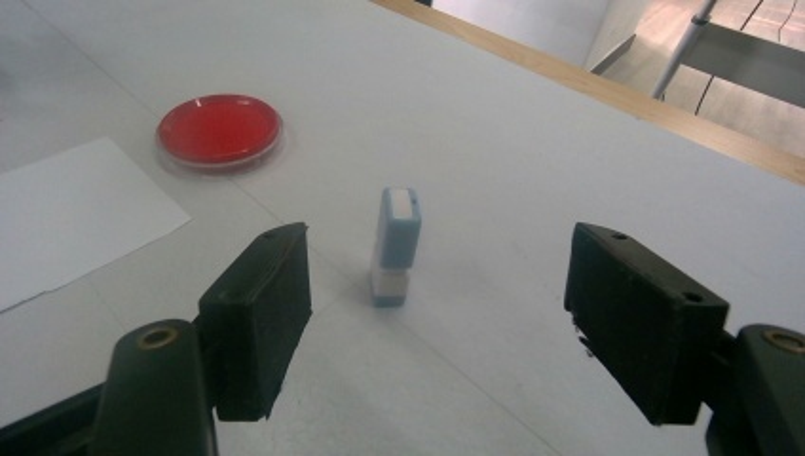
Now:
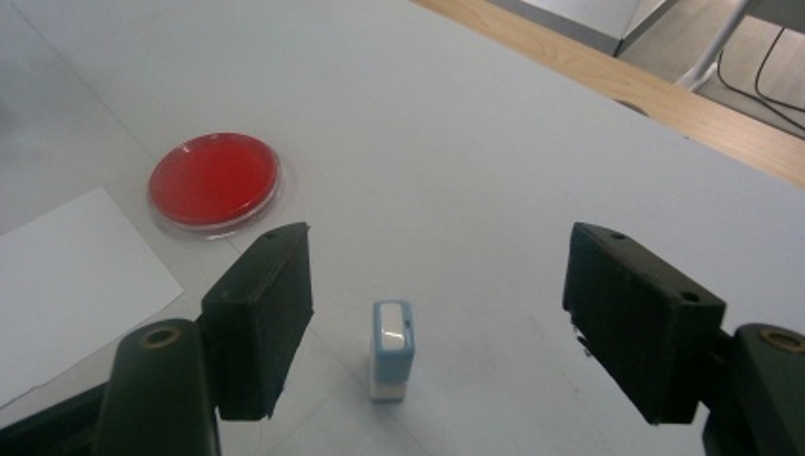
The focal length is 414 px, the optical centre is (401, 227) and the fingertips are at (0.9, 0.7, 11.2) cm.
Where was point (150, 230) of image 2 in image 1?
[157, 171]
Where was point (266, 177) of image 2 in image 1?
[269, 131]
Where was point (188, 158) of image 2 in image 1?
[196, 110]
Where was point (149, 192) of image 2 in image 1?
[157, 136]
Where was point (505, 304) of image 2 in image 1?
[492, 234]
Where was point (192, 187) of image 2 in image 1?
[200, 133]
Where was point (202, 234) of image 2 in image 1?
[209, 174]
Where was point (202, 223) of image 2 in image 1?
[208, 163]
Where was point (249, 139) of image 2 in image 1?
[253, 100]
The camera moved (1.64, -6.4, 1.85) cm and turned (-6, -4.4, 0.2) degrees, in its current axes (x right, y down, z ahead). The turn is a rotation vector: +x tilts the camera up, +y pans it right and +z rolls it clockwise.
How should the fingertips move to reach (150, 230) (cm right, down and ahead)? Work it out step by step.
Match in image 1: (157, 171)
Lens distortion: small
Corrected for the turn = (157, 171) rotated by (6, 4.4, -0.2) degrees = (194, 130)
Disparity in y = 130 - 230 = -100 px
Pixels from centre = 130 - 227 = -97 px
Depth = (focal length * move down - pixels from centre * move ahead) / disparity = (414 * (-6.4) - (-97) * 1.85) / (-100) = (-2649.6 - (-179.45)) / (-100) = -2470.15 / (-100) = 24.7 cm
Right of the camera = (x - centre x) * depth / focal length = (150 - 401) * 24.7 / 414 = -15.0 cm
Down from the camera = (y - centre y) * depth / focal length = (230 - 227) * 24.7 / 414 = 0.2 cm
Offset = (right, down, depth) - fingertips = (-15.0, 0.2, 24.7) - (0.9, 0.7, 11.2) = (-15.9, -0.5, 13.5) cm
Between the fingers? no
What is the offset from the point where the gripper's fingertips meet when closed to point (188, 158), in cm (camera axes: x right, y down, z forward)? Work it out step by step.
Match in image 1: (196, 110)
Lens distortion: small
Corrected for the turn = (196, 110) rotated by (6, 4.4, -0.2) degrees = (227, 67)
Disparity in y = 67 - 158 = -91 px
Pixels from centre = 67 - 227 = -160 px
Depth = (focal length * move down - pixels from centre * move ahead) / disparity = (414 * (-6.4) - (-160) * 1.85) / (-91) = (-2649.6 - (-296)) / (-91) = -2353.6 / (-91) = 25.9 cm
Right of the camera = (x - centre x) * depth / focal length = (188 - 401) * 25.9 / 414 = -13.3 cm
Down from the camera = (y - centre y) * depth / focal length = (158 - 227) * 25.9 / 414 = -4.3 cm
Offset = (right, down, depth) - fingertips = (-13.3, -4.3, 25.9) - (0.9, 0.7, 11.2) = (-14.2, -5.0, 14.7) cm
Between the fingers? no
